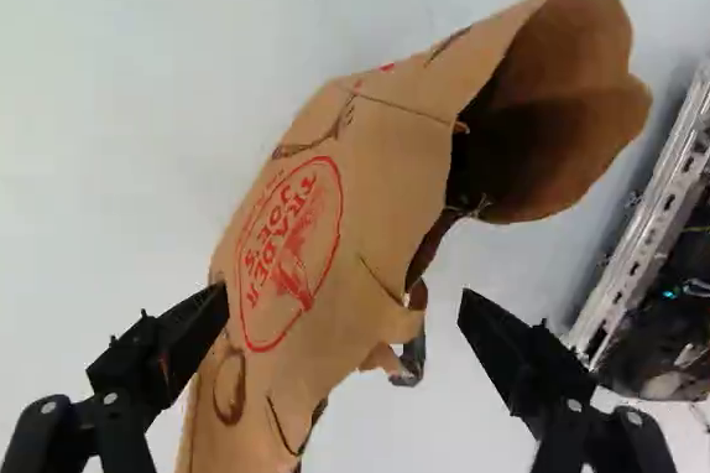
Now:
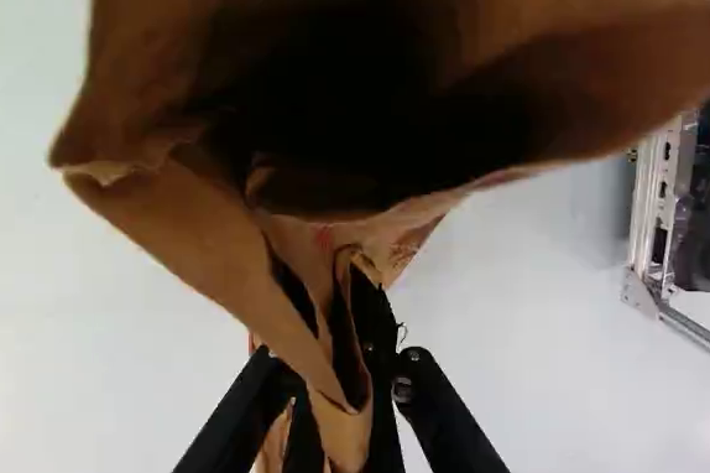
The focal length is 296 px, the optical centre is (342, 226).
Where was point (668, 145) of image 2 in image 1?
[636, 264]
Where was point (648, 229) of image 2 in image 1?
[592, 327]
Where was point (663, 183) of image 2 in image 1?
[619, 293]
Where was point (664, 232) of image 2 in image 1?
[604, 333]
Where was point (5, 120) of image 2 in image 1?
out of view
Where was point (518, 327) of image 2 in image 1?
[456, 369]
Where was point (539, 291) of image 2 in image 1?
hidden
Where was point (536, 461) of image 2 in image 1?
out of view
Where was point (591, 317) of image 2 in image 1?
hidden
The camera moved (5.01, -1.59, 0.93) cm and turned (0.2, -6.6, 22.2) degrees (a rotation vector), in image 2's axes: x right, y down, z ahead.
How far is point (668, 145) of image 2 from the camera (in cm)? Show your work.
In image 1: (636, 264)
Lens distortion: too large to triangulate
Depth by eye ≈ 35.7 cm
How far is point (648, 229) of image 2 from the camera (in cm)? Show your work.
In image 1: (592, 327)
Lens distortion: too large to triangulate
Depth by eye ≈ 40.7 cm
